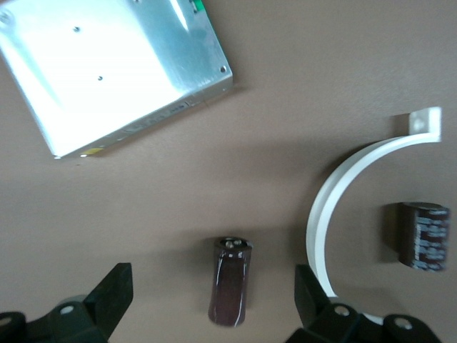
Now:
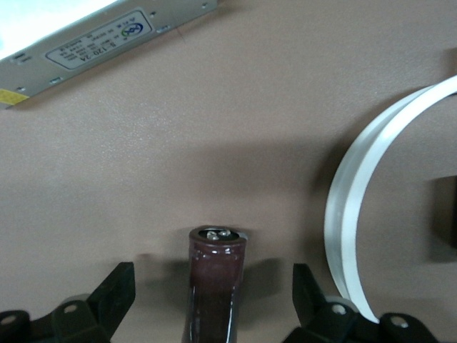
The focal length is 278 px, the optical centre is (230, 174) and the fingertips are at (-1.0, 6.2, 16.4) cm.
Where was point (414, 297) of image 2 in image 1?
[369, 287]
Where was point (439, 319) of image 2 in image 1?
[387, 302]
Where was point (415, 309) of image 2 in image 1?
[371, 295]
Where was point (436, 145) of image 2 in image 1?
[385, 182]
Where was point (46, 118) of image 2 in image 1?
[115, 160]
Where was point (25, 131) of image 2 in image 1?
[100, 170]
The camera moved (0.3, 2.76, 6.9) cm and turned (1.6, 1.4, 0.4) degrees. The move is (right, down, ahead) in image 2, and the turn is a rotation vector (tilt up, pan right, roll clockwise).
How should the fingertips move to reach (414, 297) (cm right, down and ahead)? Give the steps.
In image 1: (369, 287)
Lens distortion: small
Corrected for the turn = (369, 287) rotated by (-1.6, -1.4, -0.4) degrees = (363, 294)
Shift in x = 363 − 414 = -51 px
Pixels from centre = 363 − 230 = 133 px
Depth = (focal length × move right − pixels from centre × move ahead) ÷ shift = (278 × 0.3 − 133 × 6.9) ÷ (-51) = (83.4 − 917.7) ÷ (-51) = -834.3 ÷ (-51) = 16.4 cm
Right of the camera ≈ 11.0 cm
Down from the camera ≈ 7.4 cm
Offset = (right, down, depth) − fingertips = (11.0, 7.4, 16.4) − (-1.0, 6.2, 16.4) = (12.0, 1.2, 0.0) cm
Between the fingers? no
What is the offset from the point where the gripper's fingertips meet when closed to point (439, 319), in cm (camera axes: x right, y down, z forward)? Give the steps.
In image 1: (387, 302)
Lens distortion: small
Corrected for the turn = (387, 302) rotated by (-1.6, -1.4, -0.4) degrees = (381, 309)
Shift in x = 381 − 439 = -58 px
Pixels from centre = 381 − 230 = 151 px
Depth = (focal length × move right − pixels from centre × move ahead) ÷ shift = (278 × 0.3 − 151 × 6.9) ÷ (-58) = (83.4 − 1041.9) ÷ (-58) = -958.5 ÷ (-58) = 16.5 cm
Right of the camera = (x − centre x) × depth ÷ focal length = (439 − 230) × 16.5 ÷ 278 = 12.4 cm
Down from the camera = (y − centre y) × depth ÷ focal length = (319 − 174) × 16.5 ÷ 278 = 8.6 cm
Offset = (right, down, depth) − fingertips = (12.4, 8.6, 16.5) − (-1.0, 6.2, 16.4) = (13.4, 2.4, 0.1) cm
Between the fingers? no
